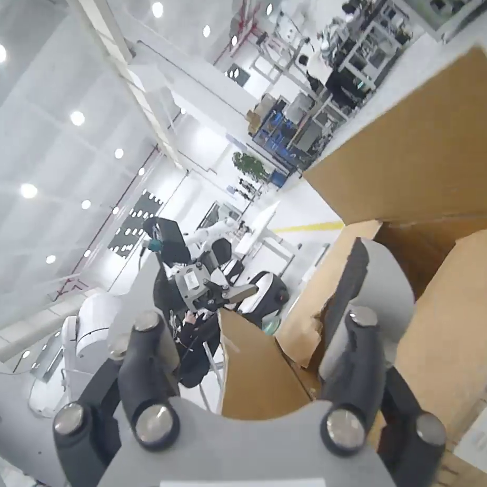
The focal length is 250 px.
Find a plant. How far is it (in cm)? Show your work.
Location: (247, 164)
Edge pixels: (232, 155), (268, 177)
Span in pixels = sqrt((268 - 232)**2 + (177 - 155)**2) = 42 px
True span ~ 114.8 cm
Depth = focal length * true span / span in pixels = 250 * 114.8 / 42 = 683.3 cm
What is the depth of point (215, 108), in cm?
589.5
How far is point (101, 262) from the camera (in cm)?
808.5
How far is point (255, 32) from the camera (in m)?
6.343
